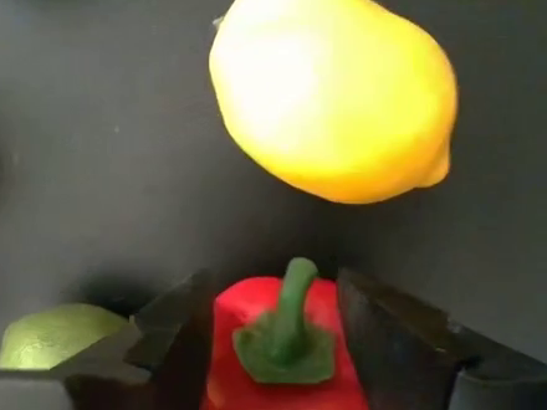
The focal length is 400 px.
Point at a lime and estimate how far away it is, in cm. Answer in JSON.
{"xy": [60, 341], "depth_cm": 12.0}
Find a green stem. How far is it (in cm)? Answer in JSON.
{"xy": [285, 331], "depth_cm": 9.7}
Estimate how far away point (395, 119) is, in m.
0.085
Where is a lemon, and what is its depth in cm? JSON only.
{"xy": [331, 96], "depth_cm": 8.6}
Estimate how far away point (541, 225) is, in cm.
13.0
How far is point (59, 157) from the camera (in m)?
0.141
